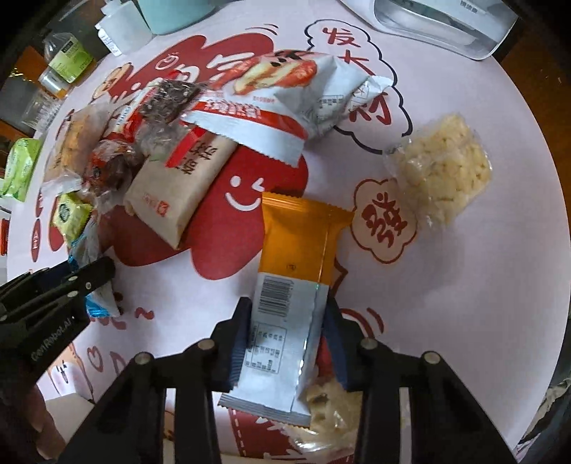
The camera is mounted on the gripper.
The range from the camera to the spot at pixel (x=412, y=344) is 122 mm.
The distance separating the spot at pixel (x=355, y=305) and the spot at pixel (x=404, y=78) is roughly 215 mm.
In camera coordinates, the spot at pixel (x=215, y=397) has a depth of 124 mm.
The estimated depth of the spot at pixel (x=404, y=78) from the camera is 143 mm.
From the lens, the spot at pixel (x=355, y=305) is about 127 mm away.
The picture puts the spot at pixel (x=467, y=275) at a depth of 124 mm.
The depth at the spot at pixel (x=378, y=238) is 131 mm.
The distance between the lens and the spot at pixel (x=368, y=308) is 127 mm.
